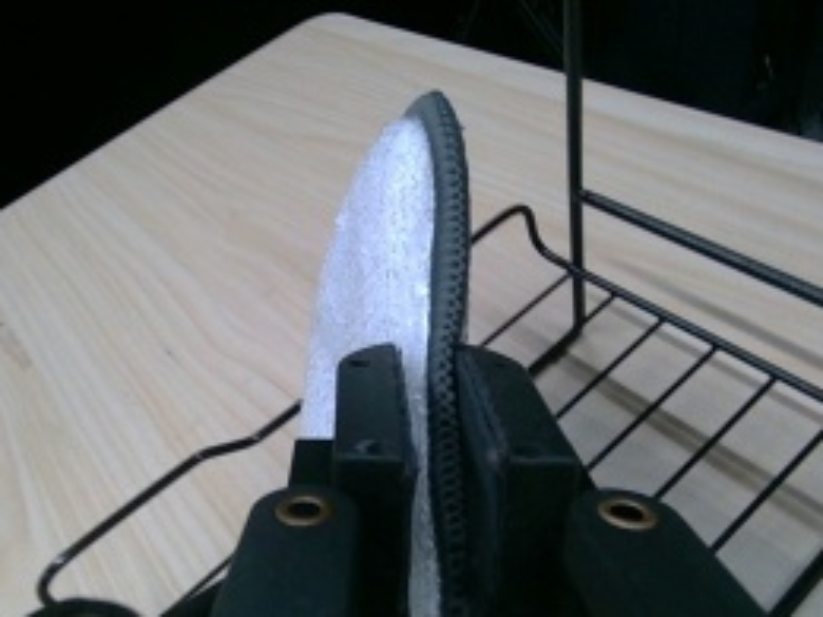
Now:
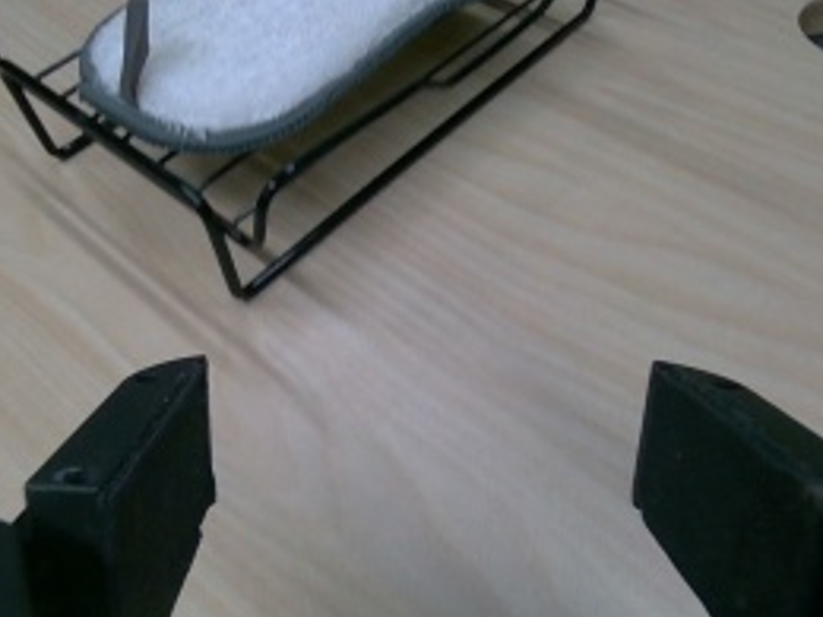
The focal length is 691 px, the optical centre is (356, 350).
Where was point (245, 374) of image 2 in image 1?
out of view
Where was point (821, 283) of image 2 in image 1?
out of view
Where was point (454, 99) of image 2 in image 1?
out of view
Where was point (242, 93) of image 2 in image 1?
out of view
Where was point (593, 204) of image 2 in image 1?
out of view
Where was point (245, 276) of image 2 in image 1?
out of view
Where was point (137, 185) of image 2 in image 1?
out of view
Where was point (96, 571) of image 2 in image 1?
on the gripper
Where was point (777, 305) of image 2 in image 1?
out of view
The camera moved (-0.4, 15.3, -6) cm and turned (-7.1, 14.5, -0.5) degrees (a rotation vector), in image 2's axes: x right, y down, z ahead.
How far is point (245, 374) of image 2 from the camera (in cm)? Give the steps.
Same point in image 1: out of view, so can't triangulate
Depth ≈ 20.1 cm
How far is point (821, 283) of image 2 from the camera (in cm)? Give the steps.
Same point in image 1: out of view, so can't triangulate
Depth ≈ 20.4 cm
